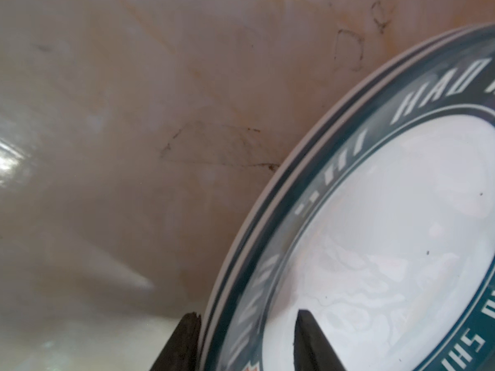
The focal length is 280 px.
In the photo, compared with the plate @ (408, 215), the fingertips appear lower.
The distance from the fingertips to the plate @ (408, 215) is 8.2 centimeters.
